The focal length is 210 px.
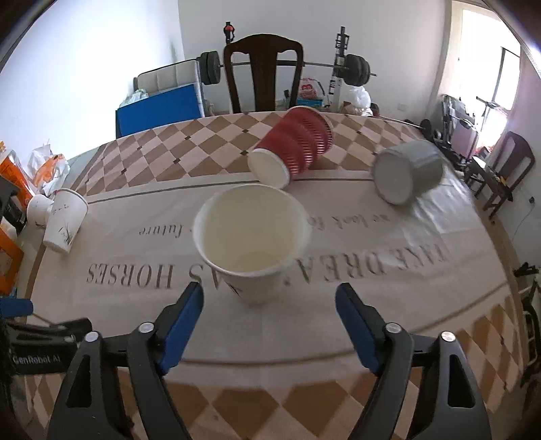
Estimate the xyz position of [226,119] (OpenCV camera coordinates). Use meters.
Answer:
(-0.096, -0.251, 0.419)

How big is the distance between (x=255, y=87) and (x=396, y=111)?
2.141m

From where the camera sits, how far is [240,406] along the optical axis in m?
0.129

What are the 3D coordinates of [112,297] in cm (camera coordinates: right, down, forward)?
(-18.2, 7.8, 18.4)

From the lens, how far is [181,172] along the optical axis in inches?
12.10

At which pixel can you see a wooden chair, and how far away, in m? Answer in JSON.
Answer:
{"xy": [264, 73], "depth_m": 0.869}

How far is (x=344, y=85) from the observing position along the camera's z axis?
5.078 ft

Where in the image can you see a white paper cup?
(252, 244)

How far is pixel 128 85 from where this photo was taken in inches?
30.10

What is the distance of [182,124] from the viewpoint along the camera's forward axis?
0.421 m

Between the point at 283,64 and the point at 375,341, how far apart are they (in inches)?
75.89

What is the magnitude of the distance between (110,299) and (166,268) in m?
0.085

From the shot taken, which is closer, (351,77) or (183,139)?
(183,139)

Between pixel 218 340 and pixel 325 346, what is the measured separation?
0.096m

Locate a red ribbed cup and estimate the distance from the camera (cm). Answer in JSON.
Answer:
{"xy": [292, 149], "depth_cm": 23.7}

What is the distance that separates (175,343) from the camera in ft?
0.233

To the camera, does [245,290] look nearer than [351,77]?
Yes

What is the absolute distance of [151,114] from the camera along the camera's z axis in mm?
812

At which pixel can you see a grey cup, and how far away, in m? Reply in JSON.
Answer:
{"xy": [407, 171], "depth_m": 0.207}

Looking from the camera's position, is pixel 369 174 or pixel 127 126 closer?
pixel 369 174

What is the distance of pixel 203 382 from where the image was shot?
141 millimetres
